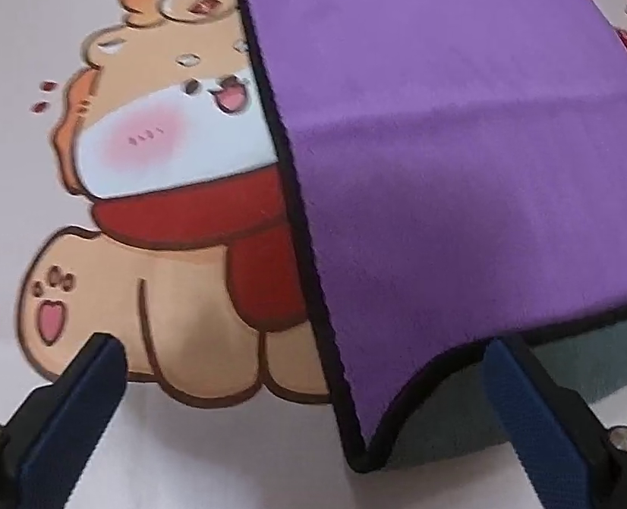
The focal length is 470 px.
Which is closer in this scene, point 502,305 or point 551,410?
point 551,410

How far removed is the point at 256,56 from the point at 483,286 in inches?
6.39

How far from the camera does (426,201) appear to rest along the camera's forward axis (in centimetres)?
21.0

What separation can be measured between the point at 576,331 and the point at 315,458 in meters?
0.123

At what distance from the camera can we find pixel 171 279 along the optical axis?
187 mm

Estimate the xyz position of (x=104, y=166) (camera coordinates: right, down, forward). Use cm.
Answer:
(-9.8, -4.0, 20.1)

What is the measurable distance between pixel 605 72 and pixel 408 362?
25.1 centimetres

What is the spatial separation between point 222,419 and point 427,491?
87 millimetres

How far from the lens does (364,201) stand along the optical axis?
20.6 cm

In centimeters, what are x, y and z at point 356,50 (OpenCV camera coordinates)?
(2.4, -11.1, 23.7)

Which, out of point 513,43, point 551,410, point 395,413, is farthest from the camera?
point 513,43

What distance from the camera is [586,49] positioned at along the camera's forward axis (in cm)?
27.0

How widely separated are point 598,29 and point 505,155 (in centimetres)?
17.9

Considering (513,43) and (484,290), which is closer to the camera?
(484,290)

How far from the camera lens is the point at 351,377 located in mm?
179

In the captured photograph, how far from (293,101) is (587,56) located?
0.219m

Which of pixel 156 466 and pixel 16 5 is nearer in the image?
pixel 156 466

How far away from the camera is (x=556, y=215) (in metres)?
0.216

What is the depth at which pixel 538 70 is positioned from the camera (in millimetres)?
252

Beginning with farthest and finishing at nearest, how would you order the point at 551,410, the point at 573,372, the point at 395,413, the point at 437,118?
the point at 437,118 → the point at 573,372 → the point at 395,413 → the point at 551,410

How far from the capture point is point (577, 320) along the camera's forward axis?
18.7 cm

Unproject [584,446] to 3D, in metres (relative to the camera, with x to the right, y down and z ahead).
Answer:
(0.048, 0.035, 0.068)

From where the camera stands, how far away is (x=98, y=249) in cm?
18.7
